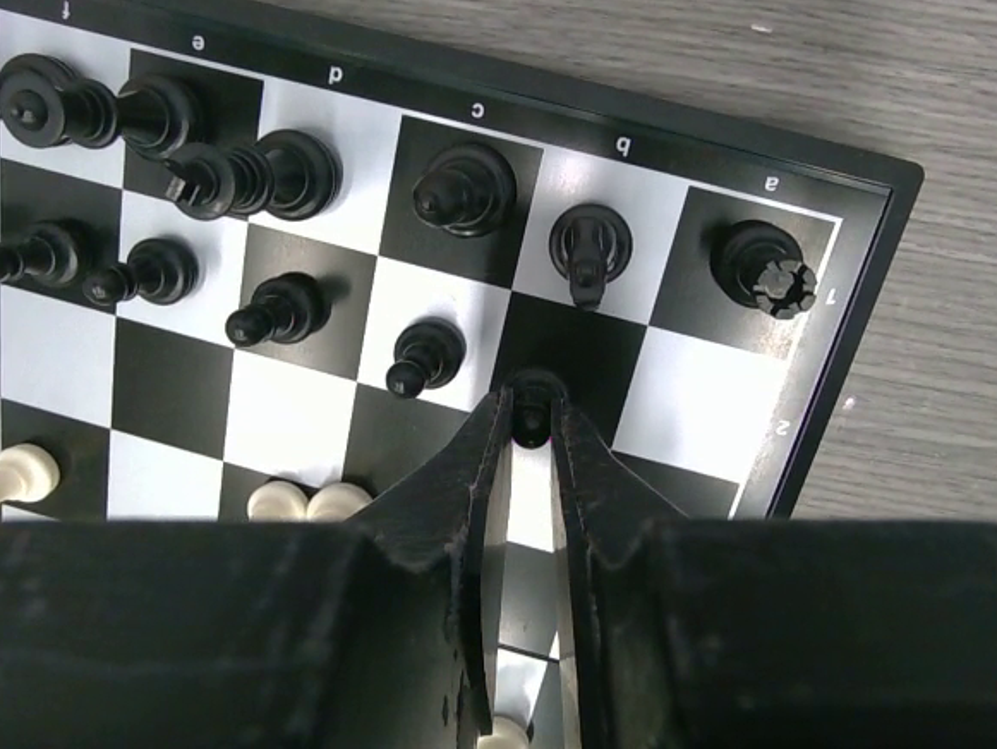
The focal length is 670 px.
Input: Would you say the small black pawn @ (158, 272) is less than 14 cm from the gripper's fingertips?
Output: Yep.
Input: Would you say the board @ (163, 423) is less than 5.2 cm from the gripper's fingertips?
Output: Nope.
